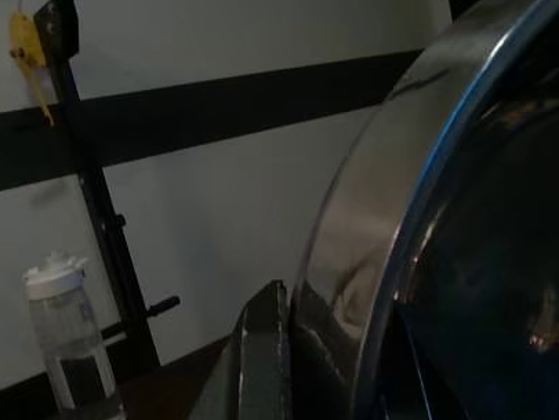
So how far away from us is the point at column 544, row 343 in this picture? Somewhere near 14.7cm.
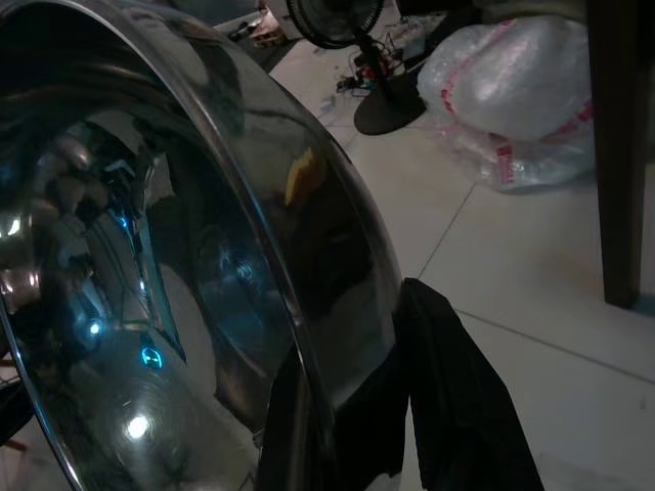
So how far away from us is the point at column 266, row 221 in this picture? Somewhere near 6.0cm.
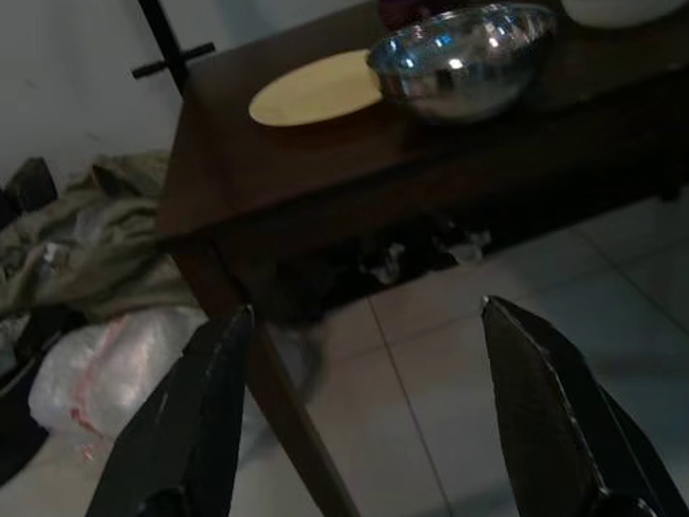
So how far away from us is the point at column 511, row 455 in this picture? Somewhere near 9.8cm.
